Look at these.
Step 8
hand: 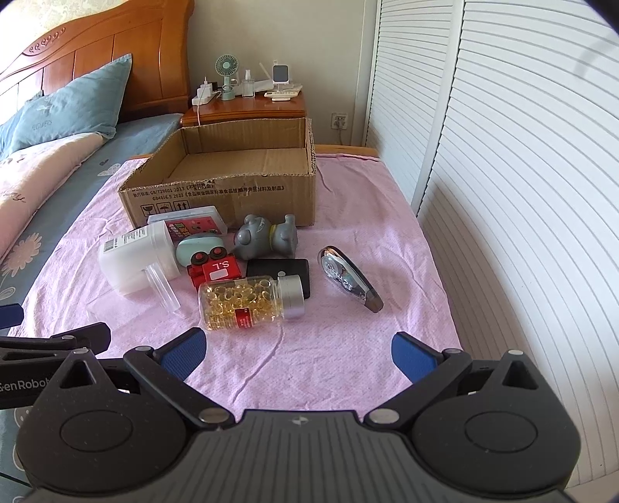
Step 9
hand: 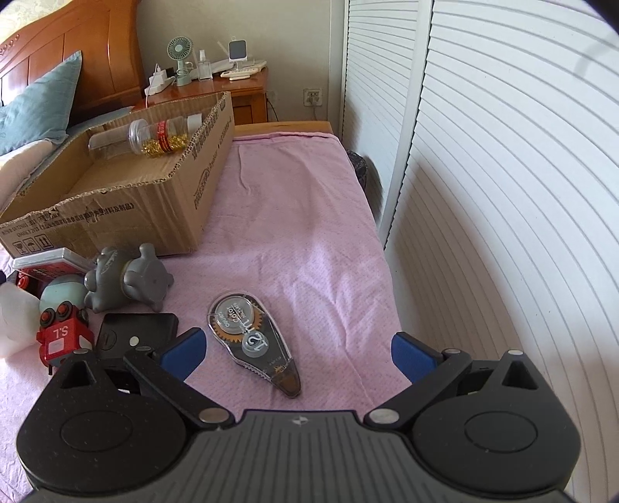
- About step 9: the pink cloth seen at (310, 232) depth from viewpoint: 0.251 metres.
